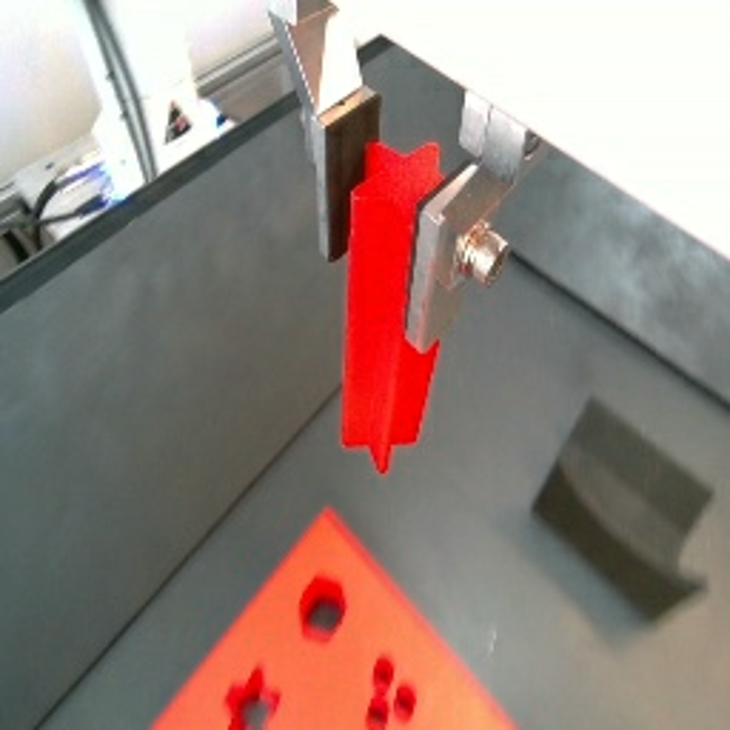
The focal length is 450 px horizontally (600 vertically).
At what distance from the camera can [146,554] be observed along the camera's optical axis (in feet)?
1.261

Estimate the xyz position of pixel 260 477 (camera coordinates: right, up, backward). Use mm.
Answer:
(-95, -82, -445)

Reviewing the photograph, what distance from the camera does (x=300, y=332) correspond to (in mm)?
462

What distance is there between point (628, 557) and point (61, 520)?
0.457m

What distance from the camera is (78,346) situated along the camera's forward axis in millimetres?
354

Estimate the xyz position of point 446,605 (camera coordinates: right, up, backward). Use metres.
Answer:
(0.079, -0.156, -0.389)

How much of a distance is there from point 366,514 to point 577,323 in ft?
1.050

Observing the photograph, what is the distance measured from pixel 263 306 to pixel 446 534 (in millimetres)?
240

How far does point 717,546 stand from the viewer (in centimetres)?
41.4

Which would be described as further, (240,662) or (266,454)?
(266,454)

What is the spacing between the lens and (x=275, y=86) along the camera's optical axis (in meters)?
1.037

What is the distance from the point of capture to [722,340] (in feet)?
1.576

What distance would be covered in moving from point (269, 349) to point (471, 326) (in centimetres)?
24.7

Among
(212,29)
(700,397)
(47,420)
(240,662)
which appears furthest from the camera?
(212,29)

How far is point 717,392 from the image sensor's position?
1.579 ft

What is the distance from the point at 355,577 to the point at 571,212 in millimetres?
432

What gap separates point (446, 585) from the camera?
1.302 feet

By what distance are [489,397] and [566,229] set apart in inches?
8.03

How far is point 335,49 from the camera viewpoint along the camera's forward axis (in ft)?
0.403

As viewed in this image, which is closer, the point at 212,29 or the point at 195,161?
the point at 195,161

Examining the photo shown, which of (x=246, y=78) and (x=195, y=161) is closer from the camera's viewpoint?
(x=195, y=161)

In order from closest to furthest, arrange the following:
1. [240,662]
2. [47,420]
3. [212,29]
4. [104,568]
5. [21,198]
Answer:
[240,662] → [47,420] → [104,568] → [21,198] → [212,29]

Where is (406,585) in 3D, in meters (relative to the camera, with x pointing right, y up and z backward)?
(0.045, -0.145, -0.397)
